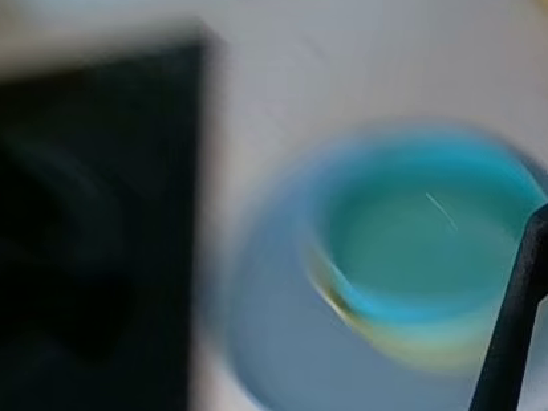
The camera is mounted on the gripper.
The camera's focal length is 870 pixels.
Compared to pixel (332, 182), how much farther from the lens is pixel (321, 12) in mm?
192
dist pixel (186, 113) to pixel (441, 284) in mm?
229
Estimate how far from the lens pixel (441, 284) is. In mm, please.
444
Can you measure pixel (41, 257) to pixel (332, 182) in mm?
199
Estimate depth: pixel (179, 361). In mm, please.
482
Am I right that pixel (186, 113) is closer to the camera than pixel (206, 391), or not? Reply YES or NO.
NO
